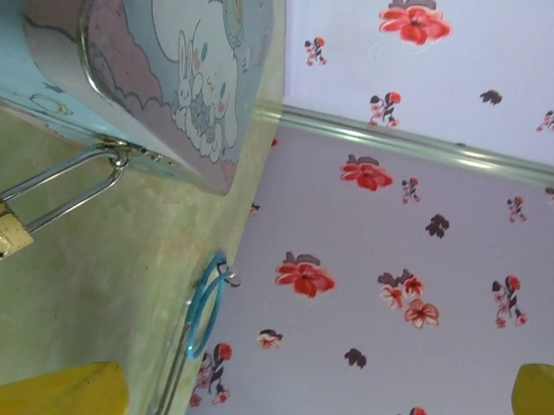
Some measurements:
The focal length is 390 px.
Straight-line range from the fingertips to the padlock seen at column 13, row 233: fourteen centimetres.
